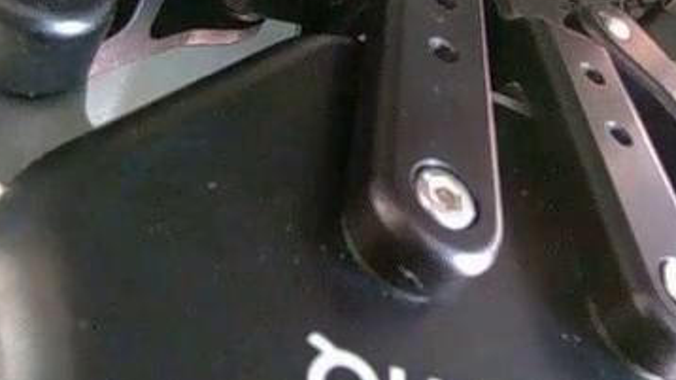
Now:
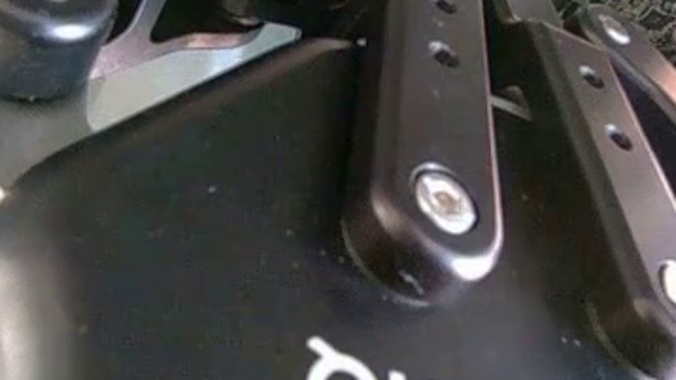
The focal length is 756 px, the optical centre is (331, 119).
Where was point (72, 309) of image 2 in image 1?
on the gripper
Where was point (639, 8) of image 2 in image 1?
out of view
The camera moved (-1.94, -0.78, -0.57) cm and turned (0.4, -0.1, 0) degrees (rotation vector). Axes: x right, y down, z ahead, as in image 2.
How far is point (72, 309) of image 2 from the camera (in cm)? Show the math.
Match in image 1: it moves with the camera, so can't triangulate
Estimated depth ≈ 5.0 cm
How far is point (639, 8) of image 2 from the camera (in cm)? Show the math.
Match in image 1: out of view, so can't triangulate
Estimated depth ≈ 23.6 cm
